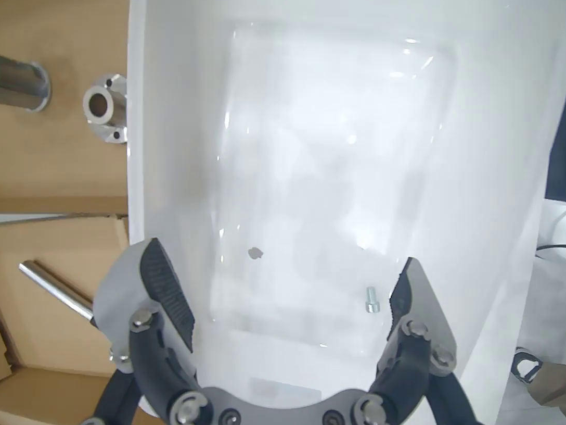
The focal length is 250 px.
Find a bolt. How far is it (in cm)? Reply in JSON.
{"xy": [371, 300], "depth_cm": 22.6}
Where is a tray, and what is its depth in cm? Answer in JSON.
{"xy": [176, 75], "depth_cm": 14.6}
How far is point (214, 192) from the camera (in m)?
0.220
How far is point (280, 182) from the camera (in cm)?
21.0
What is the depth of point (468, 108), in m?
0.172
